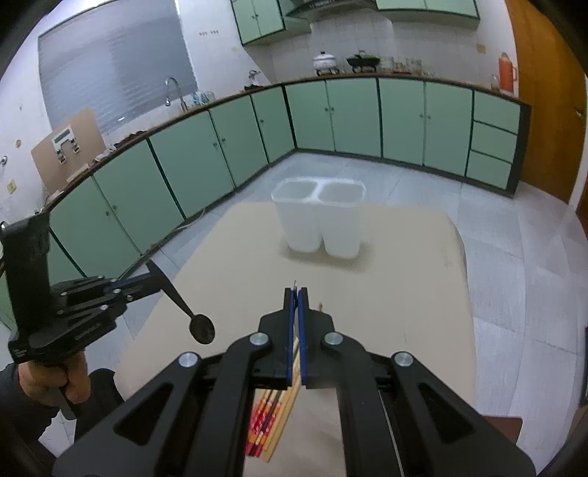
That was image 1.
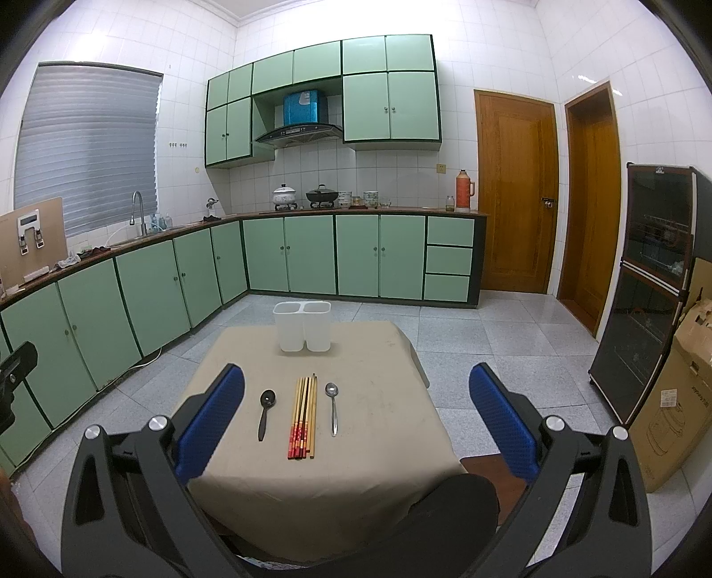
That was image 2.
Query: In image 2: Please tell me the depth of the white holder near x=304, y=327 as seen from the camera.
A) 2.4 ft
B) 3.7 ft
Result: A) 2.4 ft
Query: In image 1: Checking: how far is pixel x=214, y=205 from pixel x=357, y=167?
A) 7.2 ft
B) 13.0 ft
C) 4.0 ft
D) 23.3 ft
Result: C) 4.0 ft
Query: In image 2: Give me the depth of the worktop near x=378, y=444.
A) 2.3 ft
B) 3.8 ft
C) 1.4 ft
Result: C) 1.4 ft
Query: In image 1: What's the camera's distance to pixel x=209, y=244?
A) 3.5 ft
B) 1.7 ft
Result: B) 1.7 ft
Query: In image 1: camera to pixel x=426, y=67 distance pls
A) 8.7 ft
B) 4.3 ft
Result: B) 4.3 ft
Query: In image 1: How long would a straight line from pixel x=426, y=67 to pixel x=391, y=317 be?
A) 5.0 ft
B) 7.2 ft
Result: B) 7.2 ft
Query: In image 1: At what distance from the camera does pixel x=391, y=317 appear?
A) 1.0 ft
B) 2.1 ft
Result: A) 1.0 ft
